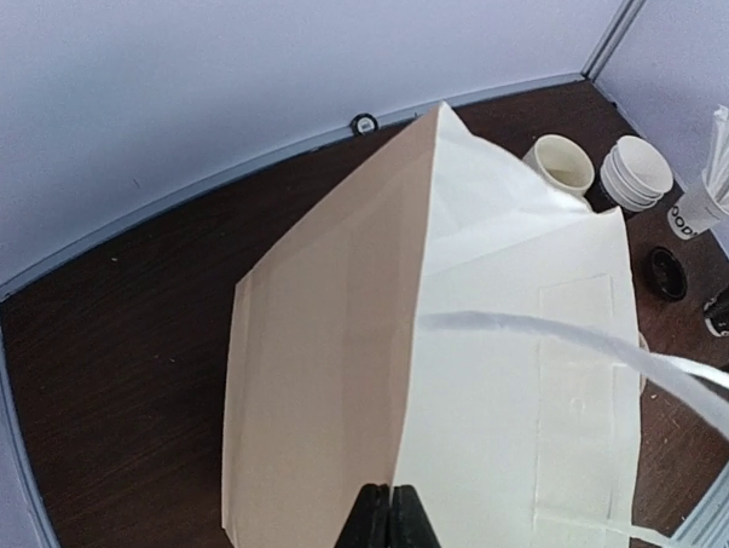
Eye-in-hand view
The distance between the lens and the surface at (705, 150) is 56.4 cm.
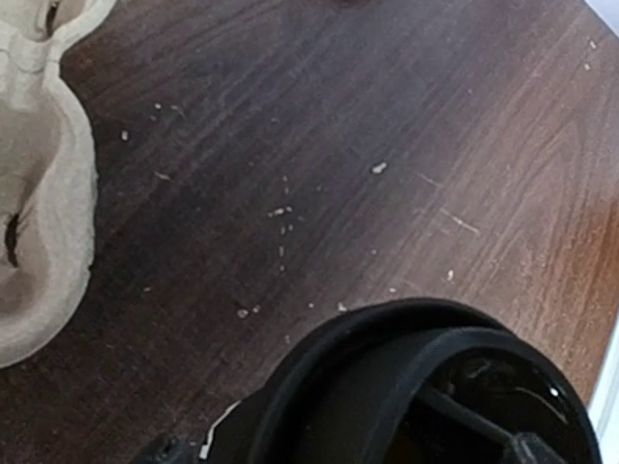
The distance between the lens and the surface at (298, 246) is 23.0 cm.
